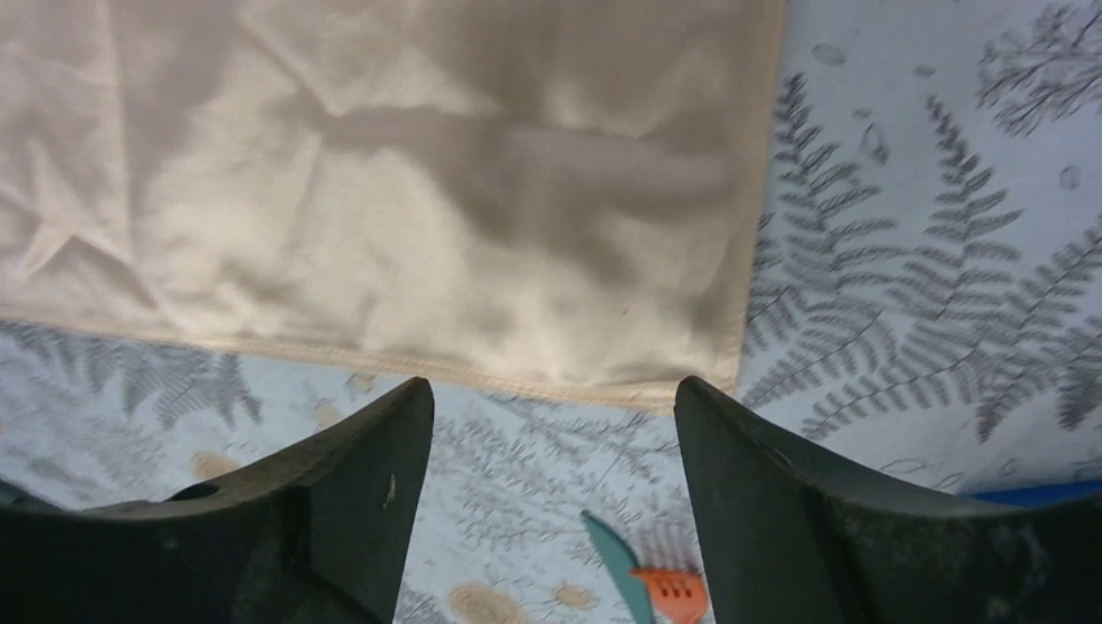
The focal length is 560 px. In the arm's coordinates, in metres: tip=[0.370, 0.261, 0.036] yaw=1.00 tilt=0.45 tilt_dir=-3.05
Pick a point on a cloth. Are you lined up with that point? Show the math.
Cloth: pixel (369, 185)
Where the gripper would land: (582, 330)
Offset right in the image ≈ -0.066 m
Offset up in the image ≈ 0.041 m
Image right, in the arm's axes = (cos(yaw), sin(yaw)) = (cos(1.00), sin(1.00)) = (0.540, 0.841)
Image up, in the arm's axes = (-sin(yaw), cos(yaw)) = (-0.841, 0.540)
Move = offset right * image right + offset up * image up = -0.066 * (0.540, 0.841) + 0.041 * (-0.841, 0.540) = (-0.070, -0.033) m
Goal = tip + move = (0.370, 0.261) + (-0.070, -0.033) = (0.300, 0.228) m
Distance to move = sqrt((-0.070)^2 + (-0.033)^2) = 0.077 m
Lined up (within 0.02 m)? 0.077 >= 0.02, so no
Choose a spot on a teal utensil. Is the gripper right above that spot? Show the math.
Teal utensil: pixel (617, 555)
Where the gripper would land: (582, 330)
Offset right in the image ≈ 0.016 m
Offset up in the image ≈ -0.104 m
Image right, in the arm's axes = (cos(yaw), sin(yaw)) = (cos(1.00), sin(1.00)) = (0.540, 0.841)
Image up, in the arm's axes = (-sin(yaw), cos(yaw)) = (-0.841, 0.540)
Move = offset right * image right + offset up * image up = 0.016 * (0.540, 0.841) + (-0.104) * (-0.841, 0.540) = (0.096, -0.043) m
Goal = tip + move = (0.370, 0.261) + (0.096, -0.043) = (0.466, 0.218) m
Distance to move = sqrt(0.096^2 + (-0.043)^2) = 0.105 m
Lined up (within 0.02 m)? 0.105 >= 0.02, so no
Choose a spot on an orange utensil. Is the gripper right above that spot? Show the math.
Orange utensil: pixel (675, 585)
Where the gripper would land: (582, 330)
Offset right in the image ≈ 0.040 m
Offset up in the image ≈ -0.113 m
Image right, in the arm's axes = (cos(yaw), sin(yaw)) = (cos(1.00), sin(1.00)) = (0.540, 0.841)
Image up, in the arm's axes = (-sin(yaw), cos(yaw)) = (-0.841, 0.540)
Move = offset right * image right + offset up * image up = 0.040 * (0.540, 0.841) + (-0.113) * (-0.841, 0.540) = (0.117, -0.027) m
Goal = tip + move = (0.370, 0.261) + (0.117, -0.027) = (0.487, 0.234) m
Distance to move = sqrt(0.117^2 + (-0.027)^2) = 0.120 m
Lined up (within 0.02 m)? 0.120 >= 0.02, so no
